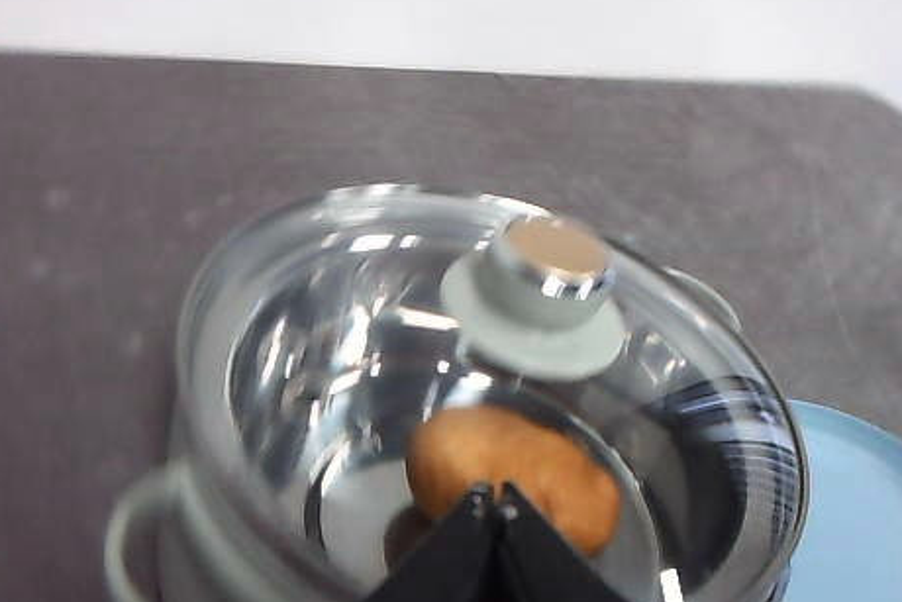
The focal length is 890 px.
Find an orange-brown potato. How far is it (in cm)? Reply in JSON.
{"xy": [463, 448], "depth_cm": 36.2}
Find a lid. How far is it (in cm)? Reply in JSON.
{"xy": [363, 310], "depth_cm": 41.1}
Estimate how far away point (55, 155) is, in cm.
61.0
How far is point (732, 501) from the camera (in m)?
0.367
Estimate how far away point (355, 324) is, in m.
0.410
